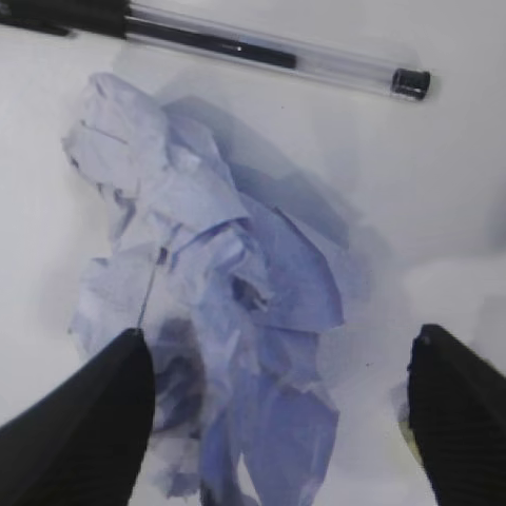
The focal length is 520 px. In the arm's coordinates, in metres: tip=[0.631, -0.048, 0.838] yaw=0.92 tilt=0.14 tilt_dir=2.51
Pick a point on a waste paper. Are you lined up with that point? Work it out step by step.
Waste paper: pixel (214, 315)
Where the gripper would land: (278, 326)
Offset right in the image ≈ -0.013 m
Offset up in the image ≈ 0.015 m
Image right, in the arm's axes = (cos(yaw), sin(yaw)) = (cos(0.92), sin(0.92)) = (0.606, 0.796)
Image up, in the arm's axes = (-sin(yaw), cos(yaw)) = (-0.796, 0.606)
Move = offset right · image right + offset up · image up = -0.013 · (0.606, 0.796) + 0.015 · (-0.796, 0.606) = (-0.020, -0.001) m
Goal = tip + move = (0.631, -0.048) + (-0.020, -0.001) = (0.611, -0.049) m
Distance to move = √((-0.020)² + (-0.001)²) = 0.02002 m
Lined up (within 0.02 m)? 0.02002 ≥ 0.02, so no
